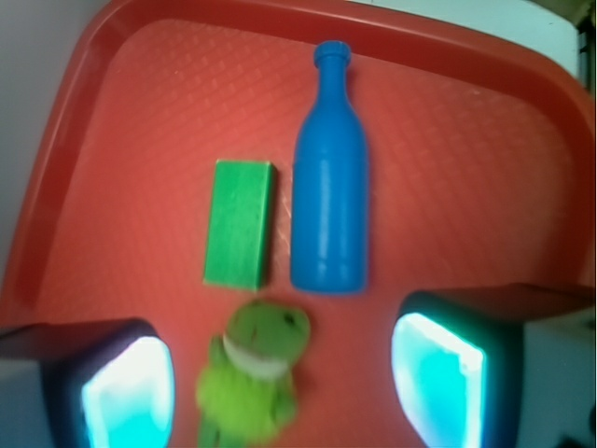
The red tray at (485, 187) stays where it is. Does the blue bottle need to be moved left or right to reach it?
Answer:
Right
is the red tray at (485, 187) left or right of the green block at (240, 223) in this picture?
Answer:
Right
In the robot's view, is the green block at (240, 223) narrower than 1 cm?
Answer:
No
